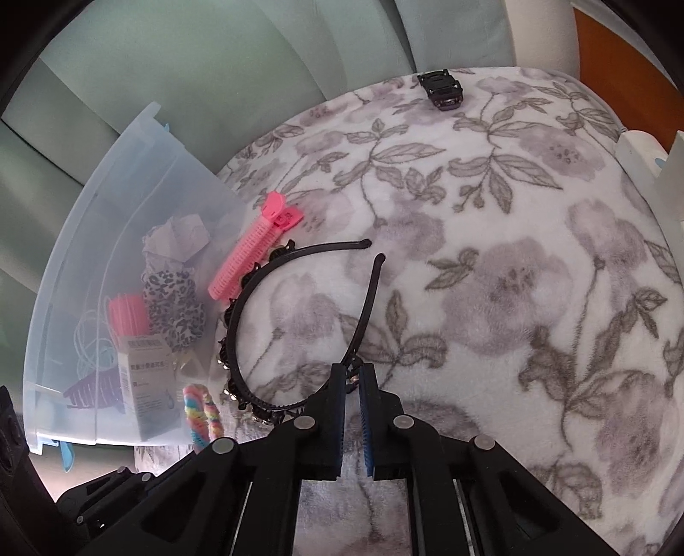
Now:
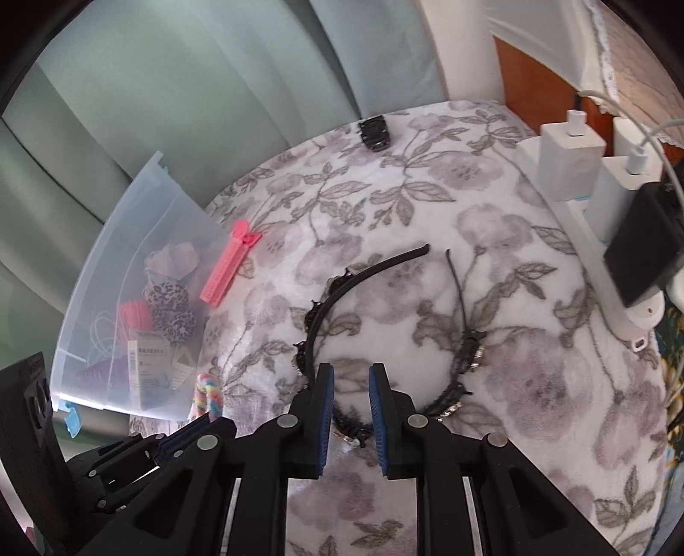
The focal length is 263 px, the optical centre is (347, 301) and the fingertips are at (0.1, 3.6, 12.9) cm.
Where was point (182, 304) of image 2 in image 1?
[187, 297]
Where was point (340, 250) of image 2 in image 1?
[414, 237]
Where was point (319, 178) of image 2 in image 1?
[369, 137]
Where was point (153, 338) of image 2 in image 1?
[149, 348]
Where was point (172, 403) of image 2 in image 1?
[178, 426]
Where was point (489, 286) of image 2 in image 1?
[610, 315]
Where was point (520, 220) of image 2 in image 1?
[633, 230]
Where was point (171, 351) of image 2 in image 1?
[174, 359]
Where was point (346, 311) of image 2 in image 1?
[425, 330]
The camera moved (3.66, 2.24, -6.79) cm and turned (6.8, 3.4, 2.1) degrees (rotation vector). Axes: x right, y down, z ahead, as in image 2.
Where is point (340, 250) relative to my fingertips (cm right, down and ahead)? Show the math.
Match in image 1: (414, 237)
Lens distortion: small
Corrected for the turn = (414, 237) rotated by (-6.8, -3.4, -2.1) degrees = (395, 268)
Disparity in x = 395 - 340 = 55 px
Pixels from centre = 395 - 347 = 48 px
Depth = (focal length * move right - pixels from centre * move ahead) / disparity = (263 * 3.66 - 48 * (-6.79)) / 55 = (962.58 - (-325.92)) / 55 = 1288.5 / 55 = 23.4 cm
Right of the camera = (x - centre x) * depth / focal length = (340 - 347) * 23.4 / 263 = -0.6 cm
Down from the camera = (y - centre y) * depth / focal length = (250 - 301) * 23.4 / 263 = -4.5 cm
Offset = (right, down, depth) - fingertips = (-0.6, -4.5, 23.4) - (0.1, 3.6, 12.9) = (-0.7, -8.1, 10.5) cm
Between the fingers? no
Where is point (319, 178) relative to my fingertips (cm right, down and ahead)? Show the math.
Match in image 1: (369, 137)
Lens distortion: too large to triangulate
Estimated depth: about 29.7 cm
Right of the camera: about -3.3 cm
Down from the camera: about -15.0 cm
Offset = (right, down, depth) - fingertips = (-3.3, -15.0, 29.7) - (0.1, 3.6, 12.9) = (-3.4, -18.6, 16.8) cm
Between the fingers? no
